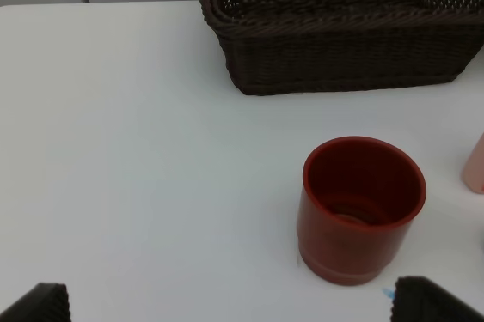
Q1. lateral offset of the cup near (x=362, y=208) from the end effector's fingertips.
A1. Around 12.2 centimeters right.

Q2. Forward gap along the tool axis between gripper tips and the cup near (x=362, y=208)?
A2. Approx. 29.2 centimeters.

